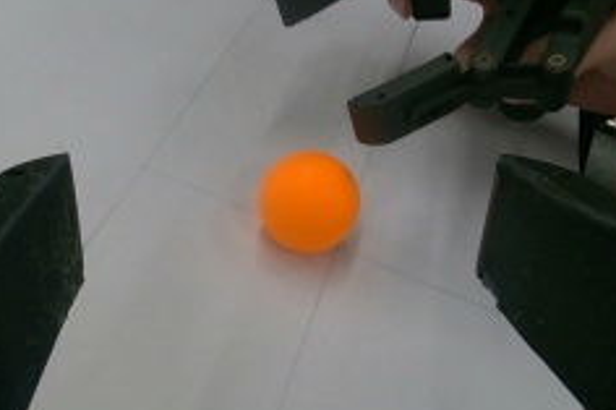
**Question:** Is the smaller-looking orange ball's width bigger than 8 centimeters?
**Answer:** No

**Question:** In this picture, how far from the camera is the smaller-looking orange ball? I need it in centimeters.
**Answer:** 21.1

